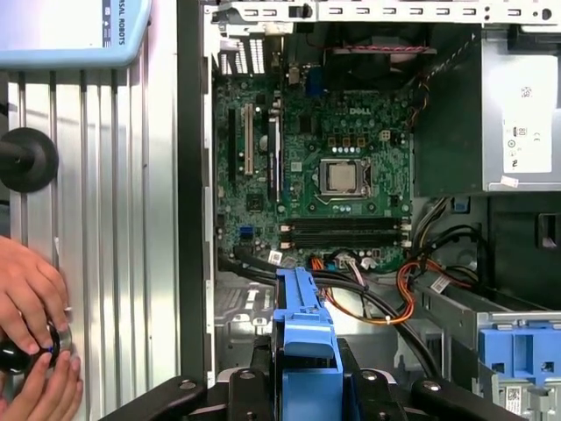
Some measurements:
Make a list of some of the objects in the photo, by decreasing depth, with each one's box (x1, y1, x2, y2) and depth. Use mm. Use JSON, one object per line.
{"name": "green computer motherboard", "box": [215, 71, 411, 271], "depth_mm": 433}
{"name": "light blue robot controller", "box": [0, 0, 152, 70], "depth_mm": 412}
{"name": "black computer fan", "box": [323, 24, 428, 91], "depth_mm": 303}
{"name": "blue plastic drive bracket", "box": [479, 323, 561, 387], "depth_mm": 288}
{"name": "blue plastic drive bracket", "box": [273, 268, 343, 421], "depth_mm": 116}

